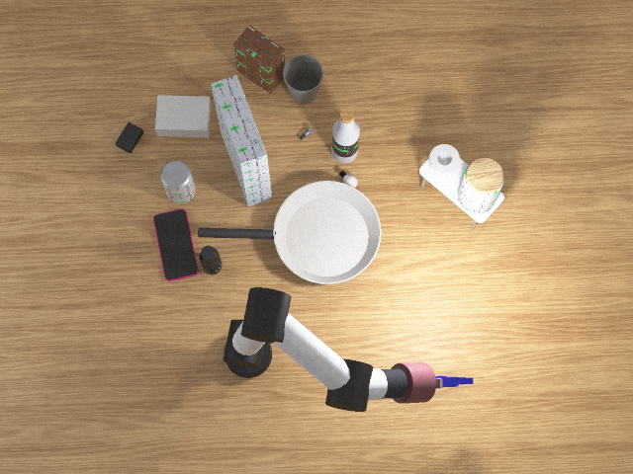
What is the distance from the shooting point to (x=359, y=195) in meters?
2.823

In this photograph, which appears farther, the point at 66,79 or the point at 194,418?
the point at 66,79

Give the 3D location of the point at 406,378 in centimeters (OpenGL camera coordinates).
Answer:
(17.6, -27.9, -246.4)

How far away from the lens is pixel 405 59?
295.6cm

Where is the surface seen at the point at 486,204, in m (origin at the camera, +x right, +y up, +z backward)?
(0.362, 0.069, -2.682)

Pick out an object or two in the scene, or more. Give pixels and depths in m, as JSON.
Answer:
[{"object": "jar", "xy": [481, 185], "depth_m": 2.608}, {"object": "box", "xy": [242, 140], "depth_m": 2.582}]

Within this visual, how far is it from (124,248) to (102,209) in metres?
0.105

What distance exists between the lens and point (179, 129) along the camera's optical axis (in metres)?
2.859

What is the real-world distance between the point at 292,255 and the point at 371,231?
18.6cm

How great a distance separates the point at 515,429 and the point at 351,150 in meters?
0.711

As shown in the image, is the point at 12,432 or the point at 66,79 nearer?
the point at 12,432

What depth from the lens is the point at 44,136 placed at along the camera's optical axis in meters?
2.904

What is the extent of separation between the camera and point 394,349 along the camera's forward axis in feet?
9.084

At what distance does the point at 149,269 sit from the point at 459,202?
70.6cm

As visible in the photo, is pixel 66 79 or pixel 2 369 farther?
pixel 66 79

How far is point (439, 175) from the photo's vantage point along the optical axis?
277.2 cm

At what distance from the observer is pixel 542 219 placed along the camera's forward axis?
285.0cm

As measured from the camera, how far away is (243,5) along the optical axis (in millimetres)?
2994
